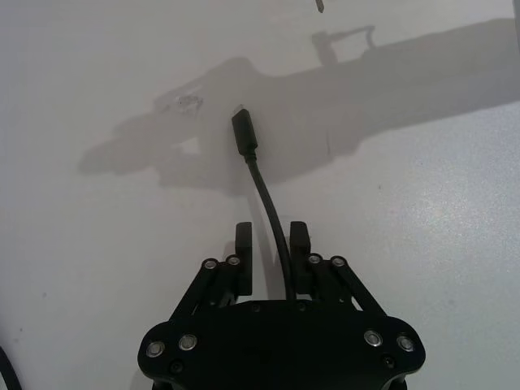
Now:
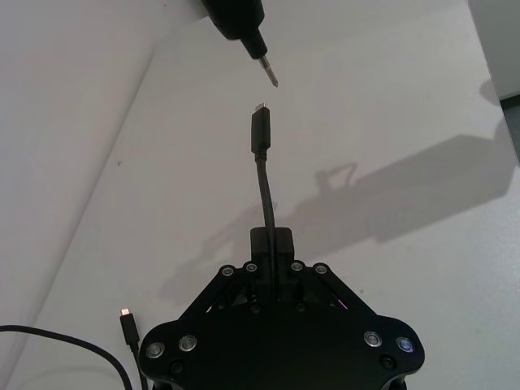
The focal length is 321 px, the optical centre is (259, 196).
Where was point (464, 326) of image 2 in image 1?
[436, 289]
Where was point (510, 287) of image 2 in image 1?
[497, 247]
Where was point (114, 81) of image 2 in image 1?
out of view
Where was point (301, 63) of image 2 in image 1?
out of view
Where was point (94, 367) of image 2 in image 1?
out of view
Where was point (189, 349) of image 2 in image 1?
on the gripper
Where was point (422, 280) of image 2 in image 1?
[395, 227]
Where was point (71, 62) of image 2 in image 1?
out of view
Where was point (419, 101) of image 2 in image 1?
out of view
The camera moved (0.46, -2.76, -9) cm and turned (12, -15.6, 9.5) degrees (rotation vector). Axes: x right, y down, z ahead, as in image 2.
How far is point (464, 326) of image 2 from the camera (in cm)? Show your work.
Match in image 1: (436, 289)
Lens distortion: small
Corrected for the turn = (436, 289) rotated by (-12, 15.6, -9.5) degrees = (626, 351)
Parallax in x = 626 - 464 = 162 px
Pixels from centre = 626 - 259 = 367 px
Depth = (focal length * move right - pixels from centre * move ahead) / parallax = (321 * 0.46 - 367 * (-9)) / 162 = (147.66 - (-3303)) / 162 = 3450.66 / 162 = 21.3 cm
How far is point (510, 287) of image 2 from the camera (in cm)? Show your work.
Match in image 1: (497, 247)
Lens distortion: small
Corrected for the turn = (497, 247) rotated by (-12, 15.6, -9.5) degrees = (708, 283)
Parallax in x = 708 - 510 = 198 px
Pixels from centre = 708 - 259 = 449 px
Depth = (focal length * move right - pixels from centre * move ahead) / parallax = (321 * 0.46 - 449 * (-9)) / 198 = (147.66 - (-4041)) / 198 = 4188.66 / 198 = 21.2 cm
